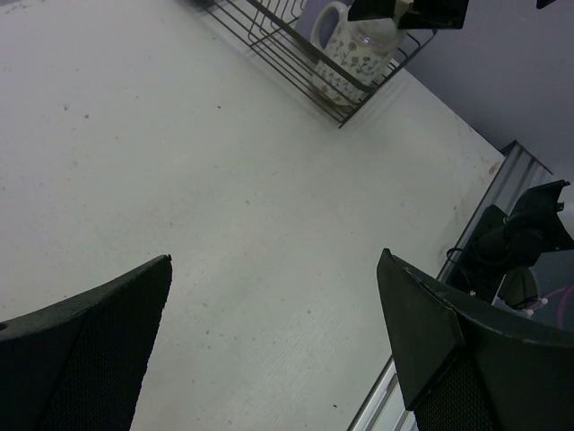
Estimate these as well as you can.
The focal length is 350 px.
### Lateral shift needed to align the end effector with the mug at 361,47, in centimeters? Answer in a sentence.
In the left-right direction, the mug at 361,47 is displaced from the claw by 10.5 centimeters right.

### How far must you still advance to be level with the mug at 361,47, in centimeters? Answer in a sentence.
Measured along the approach axis, the fingertips are short of the mug at 361,47 by 40.7 centimeters.

